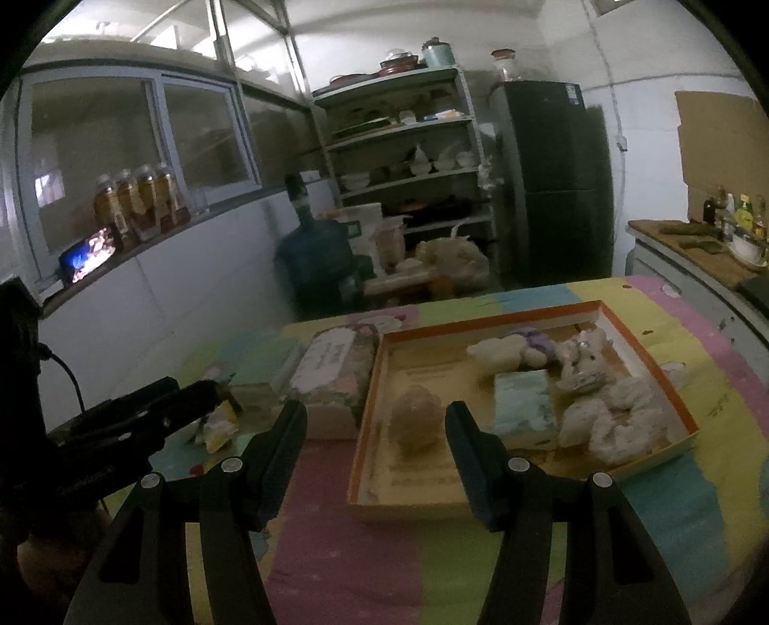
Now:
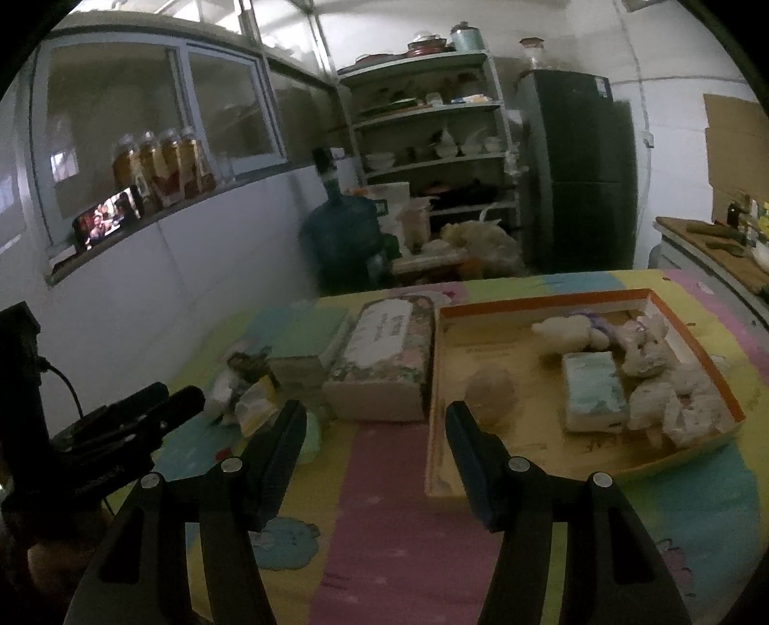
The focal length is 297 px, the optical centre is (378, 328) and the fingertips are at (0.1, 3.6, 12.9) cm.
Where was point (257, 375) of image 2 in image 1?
[222, 399]
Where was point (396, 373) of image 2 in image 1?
[329, 398]
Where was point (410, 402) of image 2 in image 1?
[343, 423]
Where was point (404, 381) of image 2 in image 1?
[336, 405]
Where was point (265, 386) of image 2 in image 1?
[226, 409]
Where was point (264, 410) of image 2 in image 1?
[226, 430]
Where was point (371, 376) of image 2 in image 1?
[309, 400]
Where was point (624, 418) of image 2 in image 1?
[552, 436]
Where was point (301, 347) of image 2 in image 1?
[255, 375]
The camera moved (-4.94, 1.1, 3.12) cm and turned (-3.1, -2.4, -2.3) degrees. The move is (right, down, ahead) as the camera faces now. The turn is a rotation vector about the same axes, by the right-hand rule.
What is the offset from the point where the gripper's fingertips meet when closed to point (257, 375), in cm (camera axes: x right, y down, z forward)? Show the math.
In image 1: (222, 399)
Lens distortion: too large to triangulate
Estimated depth ≈ 31.0 cm
Right of the camera ≈ -13.5 cm
Down from the camera ≈ 5.3 cm
From the fingertips = (right, down, depth) − fingertips = (-13.5, 5.3, 31.0) − (0.1, 3.6, 12.9) = (-13.6, 1.7, 18.1) cm
Would the fingertips close on that exact spot? no
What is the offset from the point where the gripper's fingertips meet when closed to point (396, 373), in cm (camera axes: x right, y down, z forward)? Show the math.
In image 1: (329, 398)
Lens distortion: small
Corrected for the turn = (329, 398) rotated by (3.1, 2.4, 2.3) degrees = (340, 379)
Parallax in x = 340 − 396 = -56 px
Pixels from centre = 340 − 378 = -38 px
Depth = (focal length × move right − pixels from centre × move ahead) ÷ parallax = (297 × (-4.94) − (-38) × 3.12) ÷ (-56) = (-1467.18 − (-118.56)) ÷ (-56) = -1348.62 ÷ (-56) = 24.1 cm
Right of the camera = (x − centre x) × depth ÷ focal length = (396 − 378) × 24.1 ÷ 297 = 1.5 cm
Down from the camera = (y − centre y) × depth ÷ focal length = (373 − 328) × 24.1 ÷ 297 = 3.7 cm
From the fingertips = (right, down, depth) − fingertips = (1.5, 3.7, 24.1) − (0.1, 3.6, 12.9) = (1.4, 0.1, 11.2) cm
Would the fingertips close on that exact spot? no
